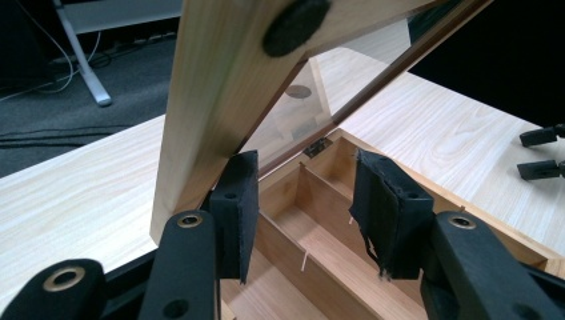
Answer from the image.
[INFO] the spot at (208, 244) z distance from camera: 6.3 centimetres
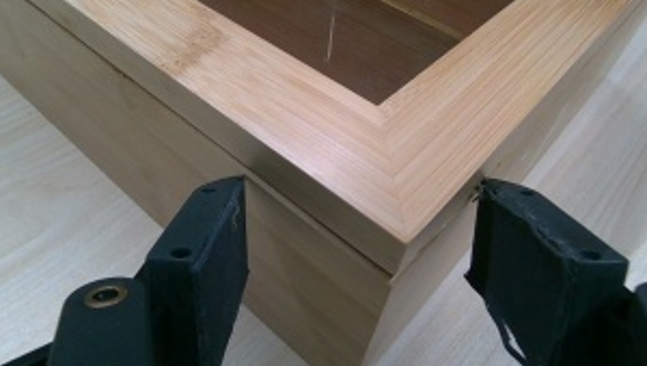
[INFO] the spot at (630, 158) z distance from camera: 22.0 centimetres
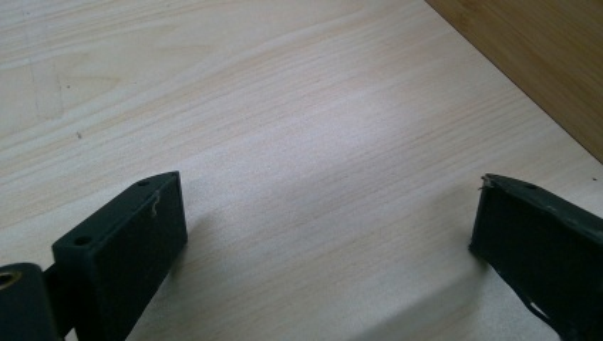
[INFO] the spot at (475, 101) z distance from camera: 12.2 centimetres
